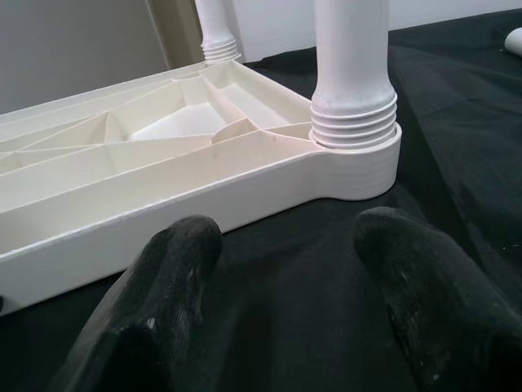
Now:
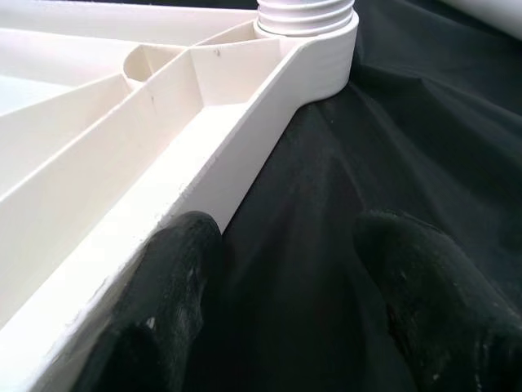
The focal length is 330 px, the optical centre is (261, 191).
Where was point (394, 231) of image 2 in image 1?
on the gripper
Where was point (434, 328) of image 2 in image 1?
on the gripper
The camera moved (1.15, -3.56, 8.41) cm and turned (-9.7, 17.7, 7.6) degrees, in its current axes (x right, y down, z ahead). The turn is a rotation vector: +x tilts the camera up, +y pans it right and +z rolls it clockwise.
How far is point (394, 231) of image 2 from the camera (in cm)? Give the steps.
In image 1: it moves with the camera, so can't triangulate
Depth ≈ 8.0 cm
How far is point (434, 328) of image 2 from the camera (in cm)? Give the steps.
In image 1: it moves with the camera, so can't triangulate
Depth ≈ 6.3 cm
